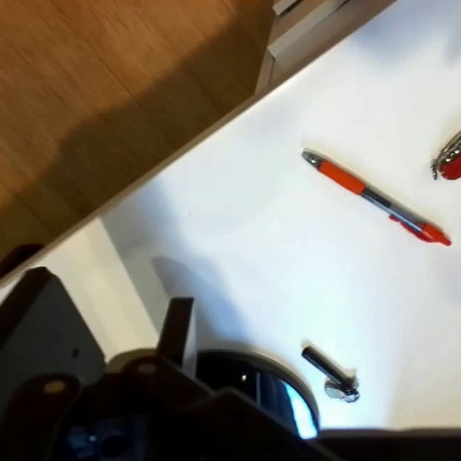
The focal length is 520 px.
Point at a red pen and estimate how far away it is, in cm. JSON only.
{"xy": [378, 197], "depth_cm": 39.7}
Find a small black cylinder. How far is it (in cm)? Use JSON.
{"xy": [326, 369], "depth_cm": 50.5}
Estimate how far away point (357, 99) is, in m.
0.37
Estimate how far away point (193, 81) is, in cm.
113.8
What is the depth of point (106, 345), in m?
0.52
